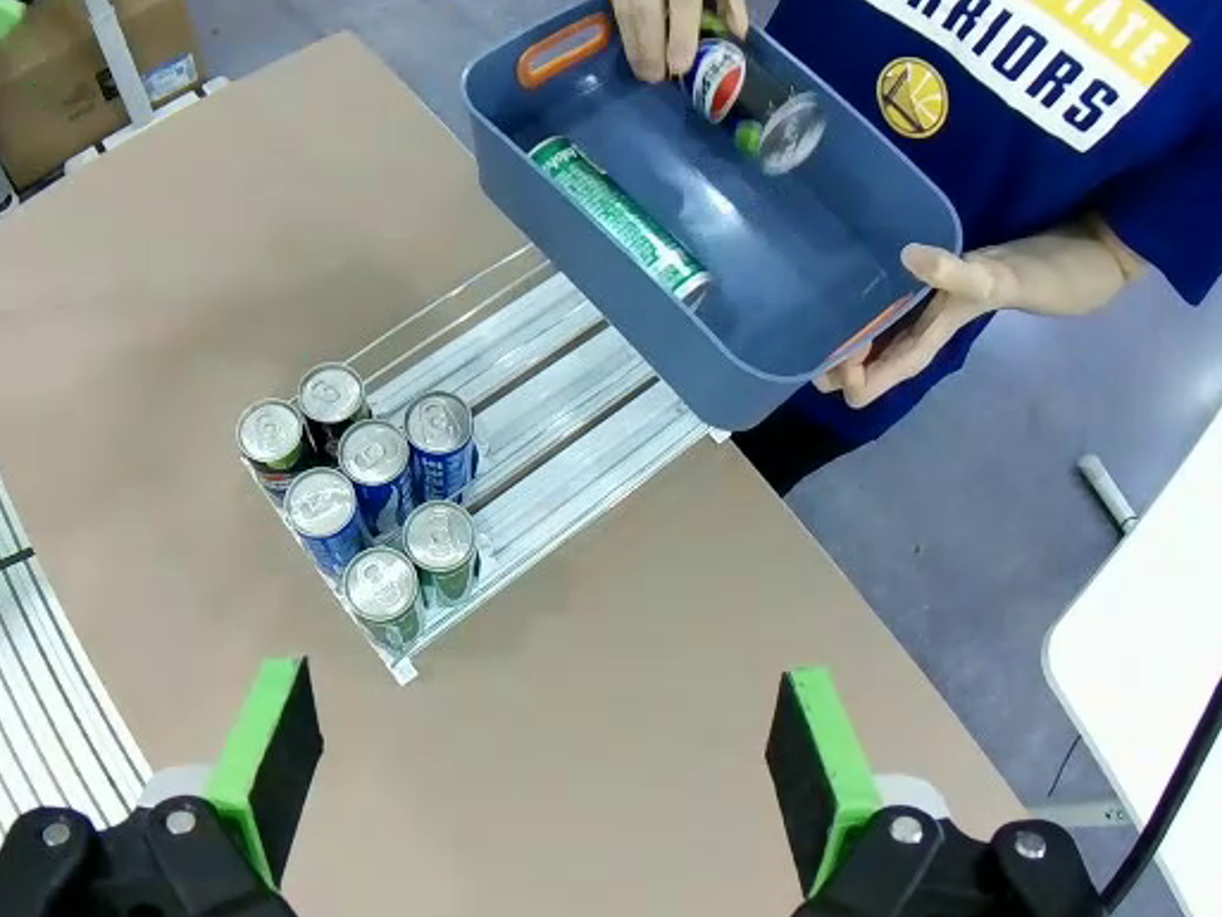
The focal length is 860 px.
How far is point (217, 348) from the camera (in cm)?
79.3
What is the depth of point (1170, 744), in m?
0.703
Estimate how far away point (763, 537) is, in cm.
75.6
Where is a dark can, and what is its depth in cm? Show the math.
Location: (375, 448)
Edges: (355, 485), (410, 462)
Size in pixels = sqrt((410 - 355)^2 + (485 - 462)^2) = 60 px
Physical size: about 4.3 cm
Distance from the camera = focal length * physical size / size in pixels = 860 * 4.3 / 60 = 61.6 cm
